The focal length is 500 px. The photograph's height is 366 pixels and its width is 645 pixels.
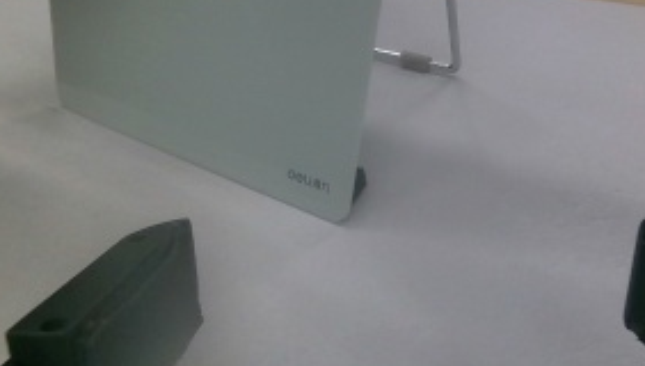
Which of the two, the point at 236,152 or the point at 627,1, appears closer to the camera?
the point at 236,152

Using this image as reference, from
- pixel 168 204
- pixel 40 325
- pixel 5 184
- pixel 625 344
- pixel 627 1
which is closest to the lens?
pixel 40 325

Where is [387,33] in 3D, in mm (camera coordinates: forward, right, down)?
(359, 47, -107)

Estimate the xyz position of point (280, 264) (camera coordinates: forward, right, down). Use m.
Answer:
(0.193, -0.016, 0.031)

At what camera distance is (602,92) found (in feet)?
0.870

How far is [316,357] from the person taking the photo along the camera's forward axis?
0.159 meters

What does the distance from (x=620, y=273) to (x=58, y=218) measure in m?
0.234

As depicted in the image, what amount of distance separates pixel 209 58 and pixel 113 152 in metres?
0.082

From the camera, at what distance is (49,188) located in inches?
9.84

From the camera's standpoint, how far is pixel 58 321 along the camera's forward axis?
0.065 m

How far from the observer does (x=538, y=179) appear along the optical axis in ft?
0.702

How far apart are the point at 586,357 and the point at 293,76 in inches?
5.75

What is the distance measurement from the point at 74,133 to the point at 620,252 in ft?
0.911

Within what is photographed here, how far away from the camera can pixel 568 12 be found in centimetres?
35.4

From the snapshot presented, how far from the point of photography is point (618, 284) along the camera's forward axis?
16.4 cm

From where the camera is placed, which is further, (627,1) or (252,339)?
(627,1)

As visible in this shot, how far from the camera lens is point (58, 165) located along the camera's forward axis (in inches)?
10.46

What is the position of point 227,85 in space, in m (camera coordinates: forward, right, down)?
(0.226, -0.041, -0.042)

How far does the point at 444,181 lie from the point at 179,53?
0.445 ft

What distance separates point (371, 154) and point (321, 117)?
5.1cm

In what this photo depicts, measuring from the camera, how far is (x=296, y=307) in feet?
0.576

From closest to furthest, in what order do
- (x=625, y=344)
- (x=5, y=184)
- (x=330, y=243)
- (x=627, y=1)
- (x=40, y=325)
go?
(x=40, y=325)
(x=625, y=344)
(x=330, y=243)
(x=5, y=184)
(x=627, y=1)

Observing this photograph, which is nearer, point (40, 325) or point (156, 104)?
point (40, 325)
